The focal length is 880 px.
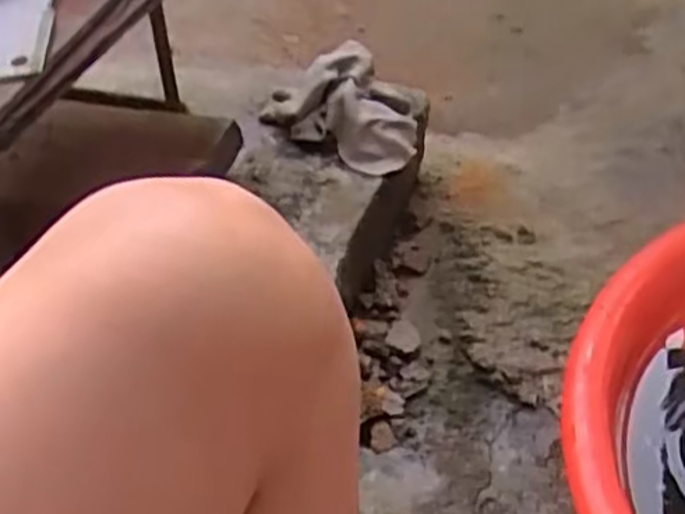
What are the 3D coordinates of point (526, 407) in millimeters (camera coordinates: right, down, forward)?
(179, 146, 856)

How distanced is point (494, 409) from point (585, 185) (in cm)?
41.1

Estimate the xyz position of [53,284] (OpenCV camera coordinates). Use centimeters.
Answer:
(-9.5, 0.9, 28.6)

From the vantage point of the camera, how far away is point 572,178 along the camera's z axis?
1.17 meters

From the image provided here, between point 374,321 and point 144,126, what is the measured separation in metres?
0.30

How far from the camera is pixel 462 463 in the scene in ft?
2.59

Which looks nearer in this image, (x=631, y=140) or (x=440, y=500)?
(x=440, y=500)

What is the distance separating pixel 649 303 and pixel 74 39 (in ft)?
1.74

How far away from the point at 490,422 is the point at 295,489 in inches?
21.09

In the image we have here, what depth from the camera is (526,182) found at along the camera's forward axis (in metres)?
1.17

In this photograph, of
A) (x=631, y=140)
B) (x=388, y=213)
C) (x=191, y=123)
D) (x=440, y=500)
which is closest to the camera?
(x=440, y=500)

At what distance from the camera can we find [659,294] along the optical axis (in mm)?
794

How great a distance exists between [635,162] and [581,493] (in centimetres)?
71.6

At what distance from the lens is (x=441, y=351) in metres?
0.89

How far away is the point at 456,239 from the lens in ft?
3.39

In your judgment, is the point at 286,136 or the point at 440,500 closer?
the point at 440,500

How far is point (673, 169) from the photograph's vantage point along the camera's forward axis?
3.861ft

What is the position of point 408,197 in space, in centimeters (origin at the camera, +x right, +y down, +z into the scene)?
(7.7, -6.9, 102.3)

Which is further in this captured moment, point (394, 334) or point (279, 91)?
point (279, 91)

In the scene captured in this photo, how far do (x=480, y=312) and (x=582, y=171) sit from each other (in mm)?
330

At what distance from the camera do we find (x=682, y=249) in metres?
0.79

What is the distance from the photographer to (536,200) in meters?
1.14

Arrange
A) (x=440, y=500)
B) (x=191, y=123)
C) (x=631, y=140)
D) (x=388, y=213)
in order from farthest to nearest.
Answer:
(x=631, y=140)
(x=388, y=213)
(x=191, y=123)
(x=440, y=500)
